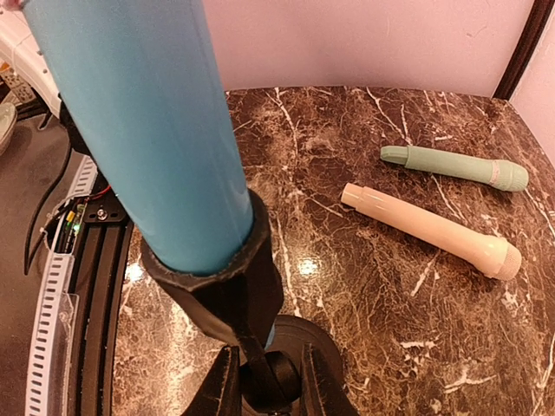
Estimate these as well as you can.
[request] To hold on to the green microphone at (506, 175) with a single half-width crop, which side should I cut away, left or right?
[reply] left
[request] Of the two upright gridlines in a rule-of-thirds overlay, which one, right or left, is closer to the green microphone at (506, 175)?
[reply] right
